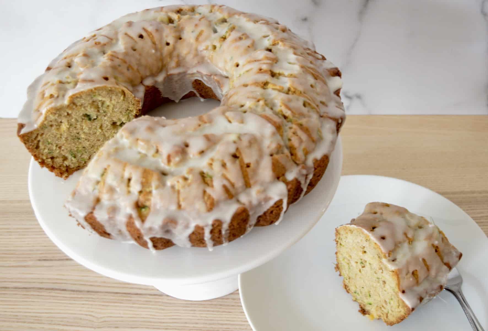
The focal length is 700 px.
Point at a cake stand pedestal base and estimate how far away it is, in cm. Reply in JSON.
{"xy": [200, 289], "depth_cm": 62.3}
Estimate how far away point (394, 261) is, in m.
0.584
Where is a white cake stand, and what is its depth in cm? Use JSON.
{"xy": [177, 261], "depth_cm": 51.4}
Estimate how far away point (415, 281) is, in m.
0.586
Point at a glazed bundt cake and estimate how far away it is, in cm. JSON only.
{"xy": [186, 151], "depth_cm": 49.7}
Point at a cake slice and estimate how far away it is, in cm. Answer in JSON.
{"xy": [393, 261], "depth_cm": 58.4}
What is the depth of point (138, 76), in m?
0.574
